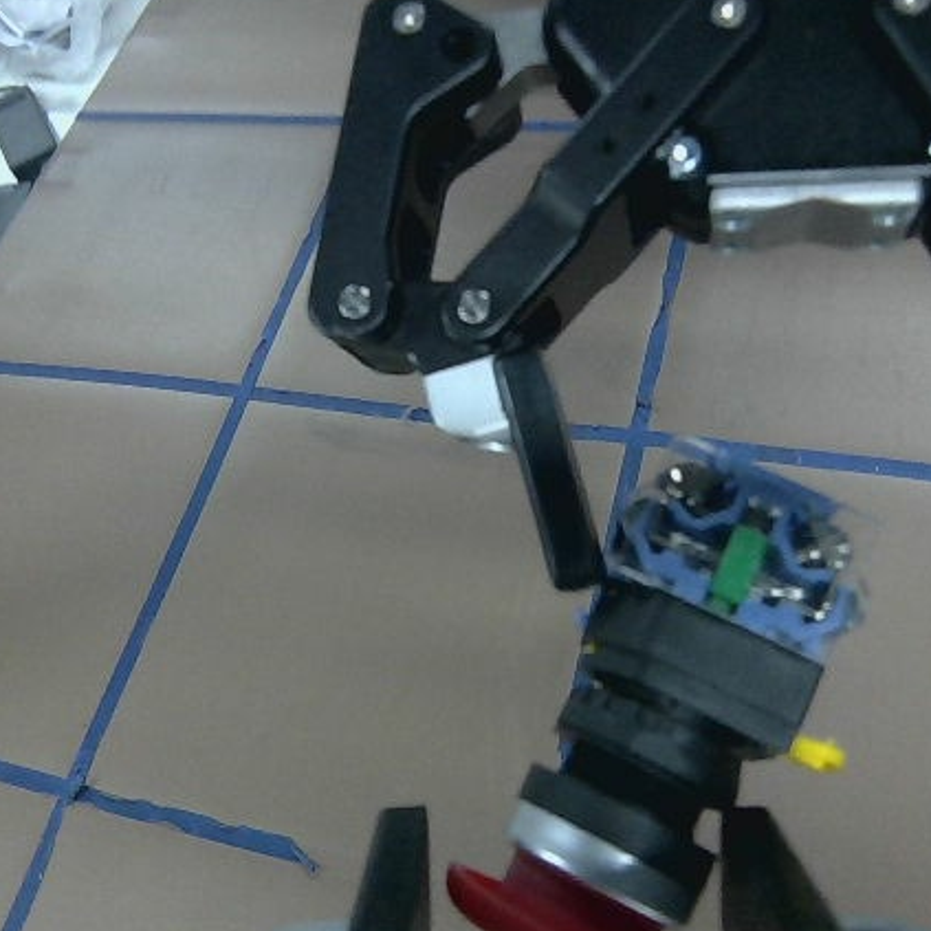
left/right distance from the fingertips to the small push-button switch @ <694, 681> right by 1.7 centimetres
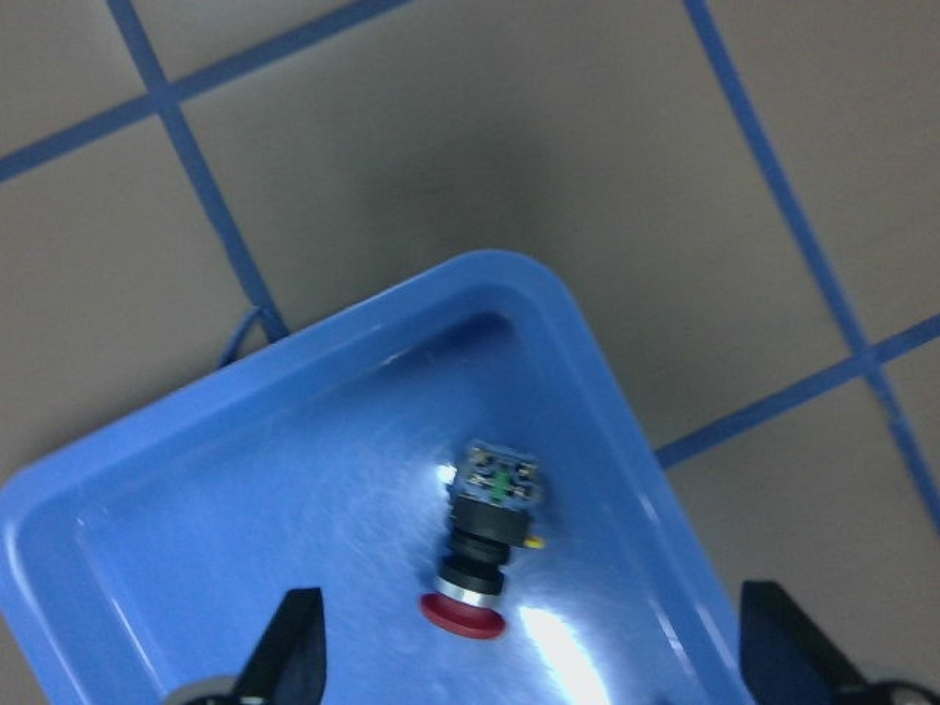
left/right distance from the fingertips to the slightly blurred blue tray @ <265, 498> left by 10.2 centimetres
